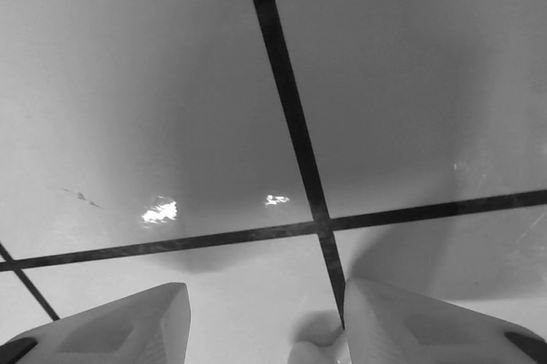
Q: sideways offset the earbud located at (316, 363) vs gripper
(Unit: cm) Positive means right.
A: 1.5
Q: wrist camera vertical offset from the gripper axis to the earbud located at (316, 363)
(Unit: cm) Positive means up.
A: -2.2
